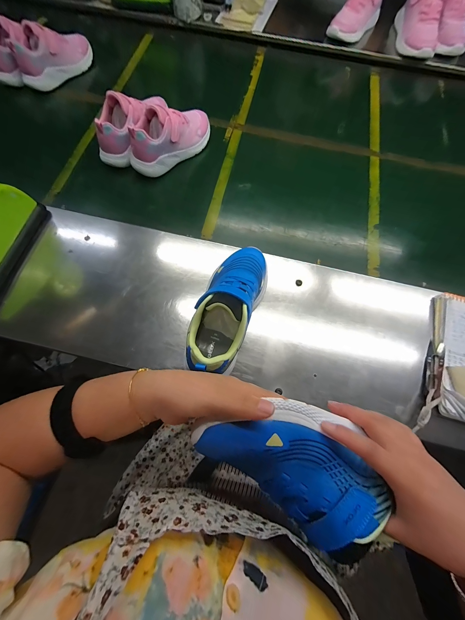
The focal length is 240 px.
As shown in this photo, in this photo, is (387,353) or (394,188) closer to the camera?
(387,353)

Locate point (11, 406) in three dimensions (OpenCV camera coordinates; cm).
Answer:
(-22.5, 9.8, 24.3)

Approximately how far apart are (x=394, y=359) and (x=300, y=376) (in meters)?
0.165

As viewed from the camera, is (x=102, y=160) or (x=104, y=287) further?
(x=102, y=160)

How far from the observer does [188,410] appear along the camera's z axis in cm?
20.9

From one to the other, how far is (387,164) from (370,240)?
22.25 inches

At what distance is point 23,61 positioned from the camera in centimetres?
57.4

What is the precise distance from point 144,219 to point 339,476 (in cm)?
54.6

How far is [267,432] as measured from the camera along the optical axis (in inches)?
8.46

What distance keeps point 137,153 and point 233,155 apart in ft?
0.730

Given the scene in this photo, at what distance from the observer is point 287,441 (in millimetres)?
216

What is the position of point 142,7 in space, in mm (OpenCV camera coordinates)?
(-282, -944, 747)

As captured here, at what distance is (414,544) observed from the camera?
19.6 centimetres

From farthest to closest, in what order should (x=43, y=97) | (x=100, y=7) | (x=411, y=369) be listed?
1. (x=100, y=7)
2. (x=43, y=97)
3. (x=411, y=369)

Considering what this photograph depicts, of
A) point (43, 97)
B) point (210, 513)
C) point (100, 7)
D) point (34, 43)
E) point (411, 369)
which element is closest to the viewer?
point (210, 513)

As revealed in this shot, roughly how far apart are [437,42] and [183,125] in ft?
2.555

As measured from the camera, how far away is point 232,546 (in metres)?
0.209

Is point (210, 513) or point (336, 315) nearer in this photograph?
point (210, 513)

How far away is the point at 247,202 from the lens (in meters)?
0.544

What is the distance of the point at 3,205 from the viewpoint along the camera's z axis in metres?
0.394

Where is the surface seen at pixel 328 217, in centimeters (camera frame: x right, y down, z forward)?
(21.5, -20.8, 53.6)

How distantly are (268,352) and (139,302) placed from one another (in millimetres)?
239

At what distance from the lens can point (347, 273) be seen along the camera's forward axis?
46.0 centimetres
